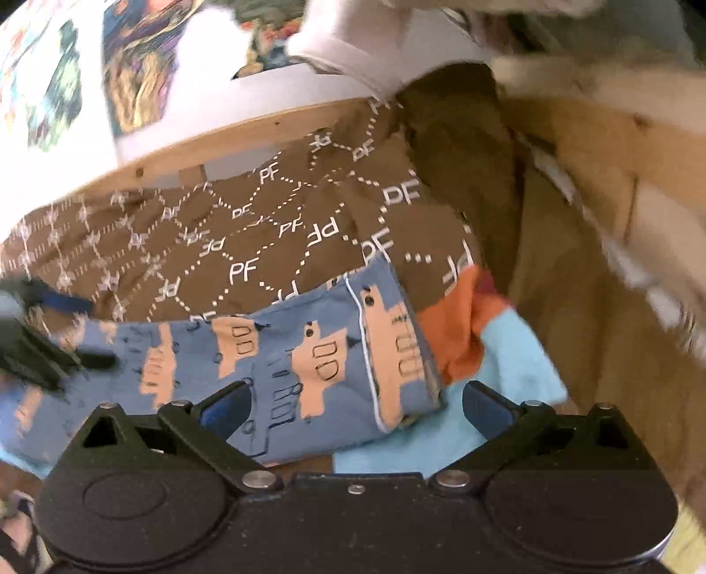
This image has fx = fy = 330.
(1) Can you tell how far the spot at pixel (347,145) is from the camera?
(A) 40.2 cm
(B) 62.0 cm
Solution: A
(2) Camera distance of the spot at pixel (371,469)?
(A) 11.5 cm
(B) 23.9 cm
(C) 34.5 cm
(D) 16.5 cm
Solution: D
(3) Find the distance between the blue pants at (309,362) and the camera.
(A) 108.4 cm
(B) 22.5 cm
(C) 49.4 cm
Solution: B
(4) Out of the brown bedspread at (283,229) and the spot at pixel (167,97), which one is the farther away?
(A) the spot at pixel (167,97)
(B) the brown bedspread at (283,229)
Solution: A
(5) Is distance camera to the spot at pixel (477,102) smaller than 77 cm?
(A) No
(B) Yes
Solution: B
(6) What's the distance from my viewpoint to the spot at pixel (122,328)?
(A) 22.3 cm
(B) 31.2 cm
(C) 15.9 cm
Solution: B
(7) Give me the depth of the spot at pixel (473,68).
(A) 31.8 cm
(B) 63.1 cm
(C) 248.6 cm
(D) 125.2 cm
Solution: A
